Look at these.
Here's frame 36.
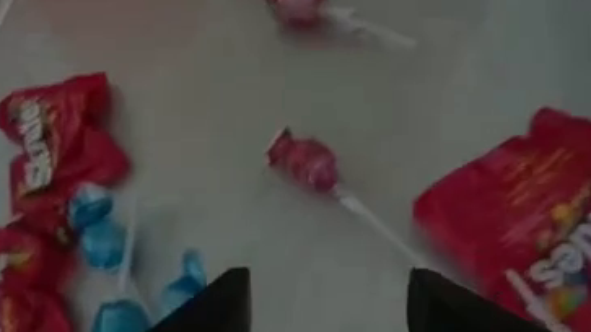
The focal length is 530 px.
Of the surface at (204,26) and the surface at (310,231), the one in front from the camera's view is the surface at (310,231).
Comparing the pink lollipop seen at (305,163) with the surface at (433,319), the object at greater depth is the pink lollipop seen at (305,163).
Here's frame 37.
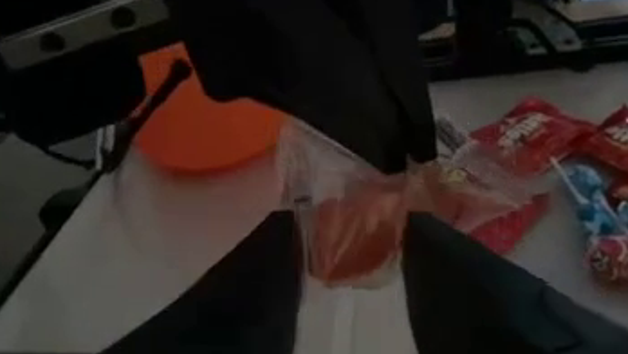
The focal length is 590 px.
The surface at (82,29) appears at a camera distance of 15.3 cm.
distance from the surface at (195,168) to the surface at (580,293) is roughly 30.9 cm
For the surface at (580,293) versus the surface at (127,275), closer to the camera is the surface at (580,293).
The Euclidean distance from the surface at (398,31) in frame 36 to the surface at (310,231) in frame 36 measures 11.1 cm.
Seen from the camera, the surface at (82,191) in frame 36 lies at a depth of 23.1 cm.
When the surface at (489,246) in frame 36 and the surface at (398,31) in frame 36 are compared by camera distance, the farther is the surface at (398,31) in frame 36.
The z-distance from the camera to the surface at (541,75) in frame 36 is 23.0 cm.
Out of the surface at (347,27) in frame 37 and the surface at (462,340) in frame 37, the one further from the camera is the surface at (347,27) in frame 37.
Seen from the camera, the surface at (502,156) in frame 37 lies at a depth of 44.3 cm.
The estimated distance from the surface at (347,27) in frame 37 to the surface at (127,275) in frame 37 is 34.0 cm.
